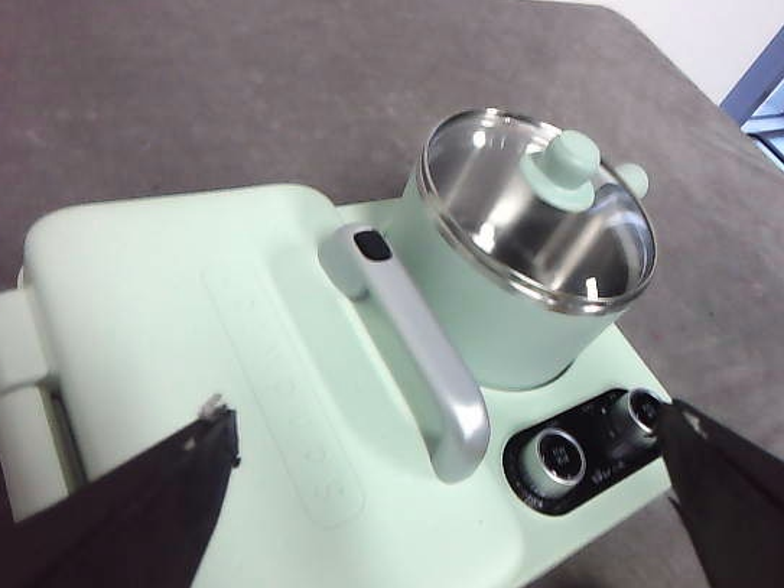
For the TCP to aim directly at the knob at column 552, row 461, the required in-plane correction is 5.5 centimeters to the right and 15.5 centimeters down.
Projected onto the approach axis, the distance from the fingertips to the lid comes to 26.8 centimeters.
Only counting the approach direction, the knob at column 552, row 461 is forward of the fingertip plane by 19.4 centimeters.
